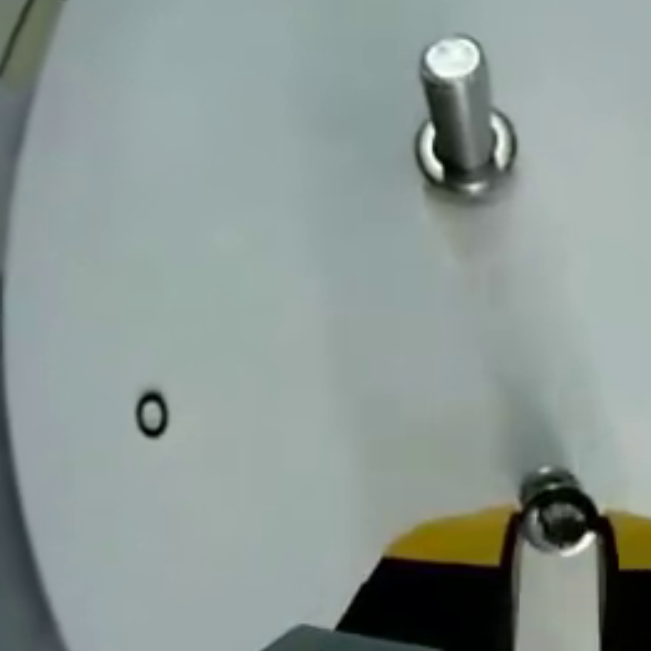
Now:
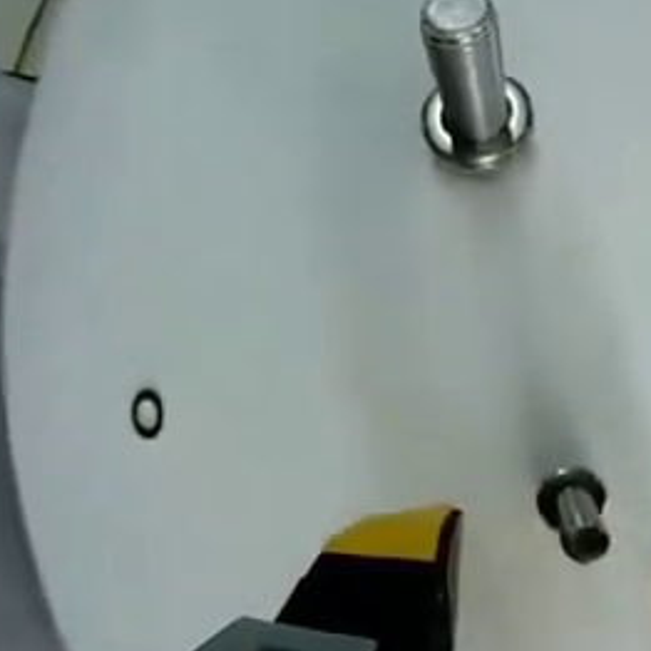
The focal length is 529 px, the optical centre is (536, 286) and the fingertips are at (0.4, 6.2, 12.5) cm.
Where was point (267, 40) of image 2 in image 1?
[262, 61]
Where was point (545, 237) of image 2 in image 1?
[526, 256]
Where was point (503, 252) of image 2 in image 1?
[487, 271]
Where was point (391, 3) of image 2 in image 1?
[379, 27]
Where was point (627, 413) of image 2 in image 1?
[604, 424]
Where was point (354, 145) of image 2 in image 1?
[348, 167]
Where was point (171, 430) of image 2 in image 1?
[174, 432]
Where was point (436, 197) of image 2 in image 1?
[424, 219]
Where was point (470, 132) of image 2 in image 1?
[461, 163]
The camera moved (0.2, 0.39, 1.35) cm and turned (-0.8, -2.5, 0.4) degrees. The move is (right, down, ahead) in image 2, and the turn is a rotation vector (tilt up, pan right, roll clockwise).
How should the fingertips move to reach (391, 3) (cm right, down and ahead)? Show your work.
Same point in image 1: (379, 27)
Lens distortion: too large to triangulate
Depth by eye ≈ 19.7 cm
Right of the camera ≈ -6.2 cm
Down from the camera ≈ -12.1 cm
Offset = (right, down, depth) - fingertips = (-6.2, -12.1, 19.7) - (0.4, 6.2, 12.5) = (-6.6, -18.3, 7.2) cm
Is that point where the fingertips would close? no
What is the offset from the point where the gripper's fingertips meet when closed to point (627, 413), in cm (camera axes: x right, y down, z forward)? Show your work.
Same point in image 1: (604, 424)
Lens distortion: small
With the camera's turn undone = (604, 424) rotated by (0.8, 2.5, -0.4) degrees = (628, 416)
Shift in y = 416 - 413 = 3 px, too small to triangulate
Depth by eye ≈ 15.6 cm
Right of the camera ≈ 2.8 cm
Down from the camera ≈ 3.9 cm
Offset = (right, down, depth) - fingertips = (2.8, 3.9, 15.6) - (0.4, 6.2, 12.5) = (2.4, -2.3, 3.1) cm
Is that point where the fingertips would close? no
